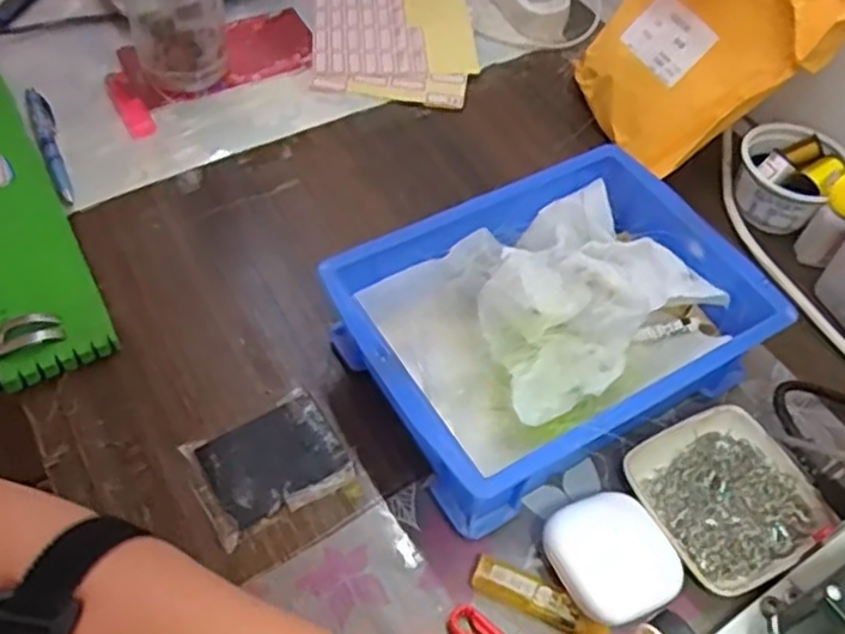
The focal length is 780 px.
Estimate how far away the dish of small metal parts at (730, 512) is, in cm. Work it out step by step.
Endpoints: (675, 423), (784, 572)
Actual size ~ 10.9 cm
Apparent size = sqrt((784 - 675)**2 + (572 - 423)**2) = 185 px
Depth = focal length * actual size / apparent size = 780 * 10.9 / 185 = 46.0 cm
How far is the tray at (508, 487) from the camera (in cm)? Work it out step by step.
Endpoints: (433, 497), (778, 288)
Actual size ~ 25.8 cm
Apparent size = sqrt((778 - 433)**2 + (497 - 288)**2) = 403 px
Depth = focal length * actual size / apparent size = 780 * 25.8 / 403 = 49.9 cm
